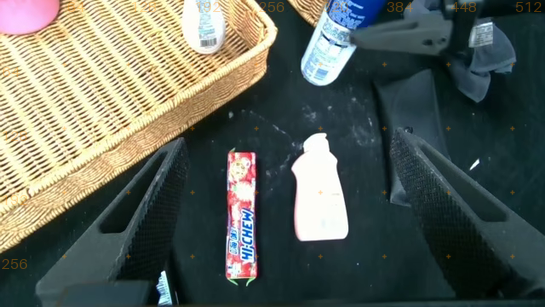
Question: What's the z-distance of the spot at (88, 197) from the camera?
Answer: 27.7 centimeters.

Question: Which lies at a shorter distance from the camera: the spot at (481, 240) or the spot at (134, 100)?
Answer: The spot at (481, 240).

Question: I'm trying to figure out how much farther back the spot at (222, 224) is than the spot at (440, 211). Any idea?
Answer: 20.0 centimeters.

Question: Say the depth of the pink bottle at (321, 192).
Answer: 28.5 centimeters.

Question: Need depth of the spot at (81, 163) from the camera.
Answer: 22.3 centimeters.

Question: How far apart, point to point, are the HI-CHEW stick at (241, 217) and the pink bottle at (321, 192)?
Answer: 8.6 centimeters.

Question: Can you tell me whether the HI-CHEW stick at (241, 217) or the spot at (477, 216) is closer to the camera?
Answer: The spot at (477, 216).

